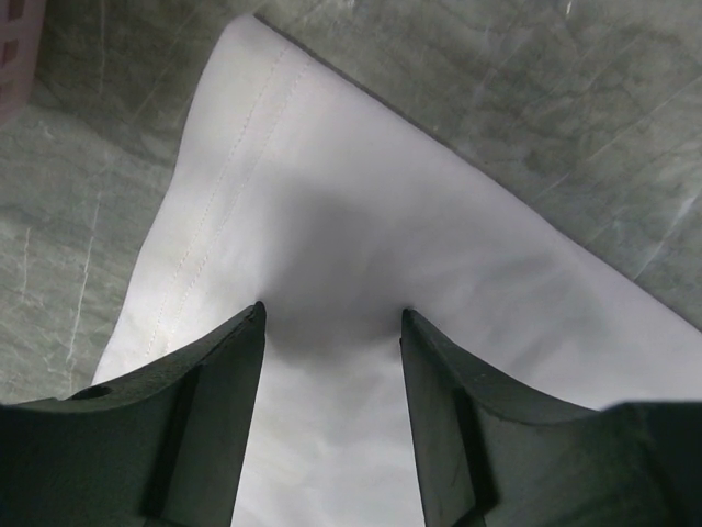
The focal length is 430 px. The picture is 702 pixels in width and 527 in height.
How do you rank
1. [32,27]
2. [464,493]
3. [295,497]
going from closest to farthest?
1. [464,493]
2. [32,27]
3. [295,497]

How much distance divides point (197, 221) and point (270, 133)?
4.0cm

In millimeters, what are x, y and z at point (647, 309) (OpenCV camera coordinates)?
(98, 14, 140)

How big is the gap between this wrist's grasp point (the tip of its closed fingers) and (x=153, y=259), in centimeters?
6.8

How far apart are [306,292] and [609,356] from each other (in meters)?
0.109

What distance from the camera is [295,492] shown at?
0.704ft

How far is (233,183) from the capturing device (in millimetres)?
135

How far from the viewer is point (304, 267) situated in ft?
0.480

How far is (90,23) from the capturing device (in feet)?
0.385

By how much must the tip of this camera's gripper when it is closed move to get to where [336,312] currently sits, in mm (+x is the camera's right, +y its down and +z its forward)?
(1, -1, 5)

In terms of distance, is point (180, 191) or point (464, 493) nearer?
point (464, 493)

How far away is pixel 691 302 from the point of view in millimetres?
137

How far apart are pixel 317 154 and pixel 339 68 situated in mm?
24

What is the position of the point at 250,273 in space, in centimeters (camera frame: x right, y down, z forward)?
(-3.5, 0.3, 15.0)

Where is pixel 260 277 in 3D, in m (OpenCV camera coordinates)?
(-0.031, 0.004, 0.150)

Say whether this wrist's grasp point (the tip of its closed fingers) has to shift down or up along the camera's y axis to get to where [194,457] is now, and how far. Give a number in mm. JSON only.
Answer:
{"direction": "down", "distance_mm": 21}

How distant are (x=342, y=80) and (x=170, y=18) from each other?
49mm

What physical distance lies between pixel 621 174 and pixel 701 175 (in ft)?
0.069

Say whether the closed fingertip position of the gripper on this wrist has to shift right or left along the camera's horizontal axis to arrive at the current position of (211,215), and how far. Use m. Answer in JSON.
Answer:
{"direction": "left", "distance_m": 0.040}

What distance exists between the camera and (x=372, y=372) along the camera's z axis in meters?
0.167

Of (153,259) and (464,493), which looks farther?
(153,259)

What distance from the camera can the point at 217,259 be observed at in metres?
0.150

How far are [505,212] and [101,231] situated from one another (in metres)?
0.137

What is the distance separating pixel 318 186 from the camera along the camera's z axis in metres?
0.132

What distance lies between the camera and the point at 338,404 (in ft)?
0.580

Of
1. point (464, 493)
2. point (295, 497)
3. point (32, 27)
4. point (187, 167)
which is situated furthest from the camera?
point (295, 497)

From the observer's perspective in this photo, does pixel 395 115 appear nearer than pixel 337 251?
Yes
